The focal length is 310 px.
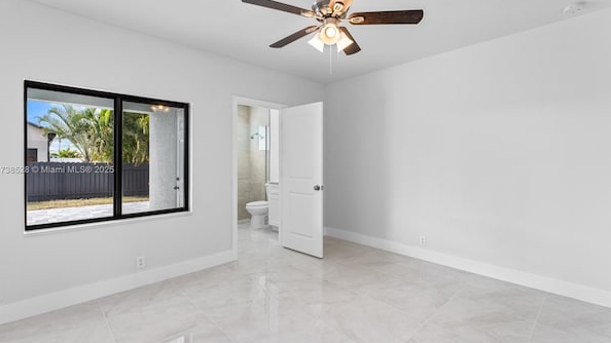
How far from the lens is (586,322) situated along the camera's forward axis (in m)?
2.47

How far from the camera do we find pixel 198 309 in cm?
275

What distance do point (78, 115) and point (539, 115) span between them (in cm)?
462

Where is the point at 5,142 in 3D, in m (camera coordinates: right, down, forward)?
(-2.45, -0.24, 2.57)

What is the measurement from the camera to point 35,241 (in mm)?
2704

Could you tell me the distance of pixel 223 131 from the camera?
3958mm

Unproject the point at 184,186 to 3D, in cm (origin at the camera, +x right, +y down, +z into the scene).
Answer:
(-145, 18, 373)

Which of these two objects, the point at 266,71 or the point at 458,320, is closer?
the point at 458,320

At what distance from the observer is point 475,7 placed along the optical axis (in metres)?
2.71

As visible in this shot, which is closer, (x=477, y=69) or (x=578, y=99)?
(x=578, y=99)

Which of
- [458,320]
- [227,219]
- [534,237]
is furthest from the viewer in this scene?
[227,219]

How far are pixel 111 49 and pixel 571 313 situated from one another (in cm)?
489

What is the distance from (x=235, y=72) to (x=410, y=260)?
3.40m

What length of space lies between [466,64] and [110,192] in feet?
13.8

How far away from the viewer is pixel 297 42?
3.50 metres

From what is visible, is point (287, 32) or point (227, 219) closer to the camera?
point (287, 32)

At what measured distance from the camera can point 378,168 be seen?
4611 millimetres

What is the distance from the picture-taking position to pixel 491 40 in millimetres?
3404

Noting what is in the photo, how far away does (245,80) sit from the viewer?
418cm

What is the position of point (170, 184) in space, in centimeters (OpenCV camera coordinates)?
(-159, 15, 367)

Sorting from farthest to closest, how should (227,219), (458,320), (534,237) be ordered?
1. (227,219)
2. (534,237)
3. (458,320)

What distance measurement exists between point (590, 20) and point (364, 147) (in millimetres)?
2821

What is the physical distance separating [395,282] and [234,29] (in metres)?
3.17
